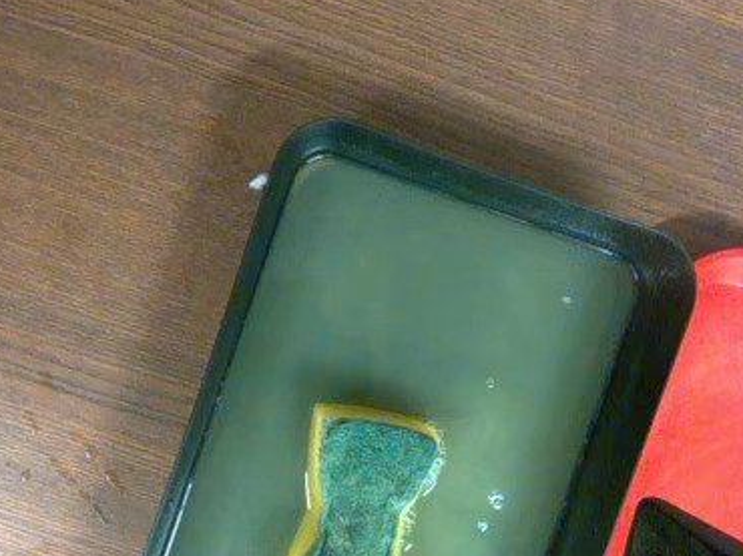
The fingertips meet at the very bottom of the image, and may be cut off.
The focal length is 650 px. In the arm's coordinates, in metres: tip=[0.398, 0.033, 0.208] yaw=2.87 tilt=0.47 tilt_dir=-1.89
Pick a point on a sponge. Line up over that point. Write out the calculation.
Sponge: at (360, 518)
Going straight down, the gripper lands at: (299, 388)
Gap right in the image ≈ 0.014 m
Gap up in the image ≈ -0.017 m
Image right, in the arm's axes = (cos(yaw), sin(yaw)) = (cos(2.87), sin(2.87)) = (-0.963, 0.268)
Image up, in the arm's axes = (-sin(yaw), cos(yaw)) = (-0.268, -0.963)
Move = gap right × image right + gap up × image up = 0.014 × (-0.963, 0.268) + (-0.017) × (-0.268, -0.963) = (-0.009, 0.020) m
Goal = tip + move = (0.398, 0.033) + (-0.009, 0.020) = (0.389, 0.053) m
Distance to move = √((-0.009)² + 0.020²) = 0.022 m
Already lined up (within 0.02 m)? 0.022 ≥ 0.02, so no
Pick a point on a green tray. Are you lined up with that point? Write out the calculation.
Green tray: at (250, 328)
Going straight down, the gripper lands at: (299, 388)
Gap right in the image ≈ -0.023 m
Gap up in the image ≈ 0.028 m
Image right, in the arm's axes = (cos(yaw), sin(yaw)) = (cos(2.87), sin(2.87)) = (-0.963, 0.268)
Image up, in the arm's axes = (-sin(yaw), cos(yaw)) = (-0.268, -0.963)
Move = gap right × image right + gap up × image up = -0.023 × (-0.963, 0.268) + 0.028 × (-0.268, -0.963) = (0.015, -0.033) m
Goal = tip + move = (0.398, 0.033) + (0.015, -0.033) = (0.413, 0.000) m
Distance to move = √(0.015² + (-0.033)²) = 0.036 m
Lined up (within 0.02 m)? 0.036 ≥ 0.02, so no
